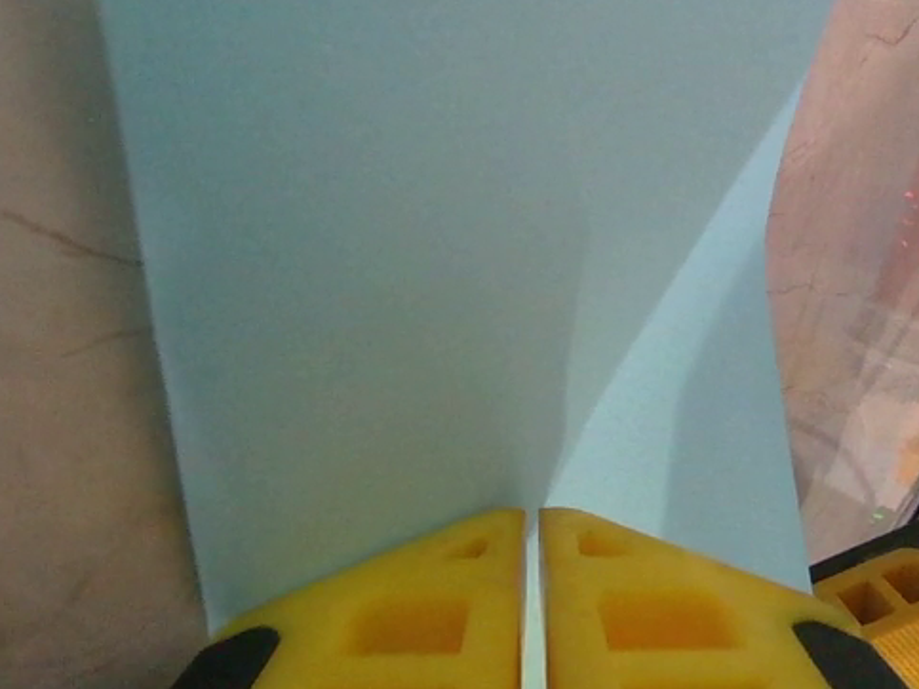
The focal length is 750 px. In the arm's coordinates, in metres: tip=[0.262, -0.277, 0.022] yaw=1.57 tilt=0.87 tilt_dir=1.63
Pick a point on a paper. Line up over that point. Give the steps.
Paper: pixel (453, 101)
Where the gripper would land: (505, 531)
Error right in the image ≈ -0.007 m
Error up in the image ≈ 0.056 m
Image right, in the arm's axes = (cos(yaw), sin(yaw)) = (cos(1.57), sin(1.57)) = (0.001, 1.000)
Image up, in the arm's axes = (-sin(yaw), cos(yaw)) = (-1.000, 0.001)
Move = error right * image right + error up * image up = -0.007 * (0.001, 1.000) + 0.056 * (-1.000, 0.001) = (-0.056, -0.007) m
New position = tip + move = (0.262, -0.277) + (-0.056, -0.007) = (0.206, -0.284) m
Length of the move = sqrt((-0.056)^2 + (-0.007)^2) = 0.056 m
Lined up before moving (within 0.02 m)? 0.056 >= 0.02, so no
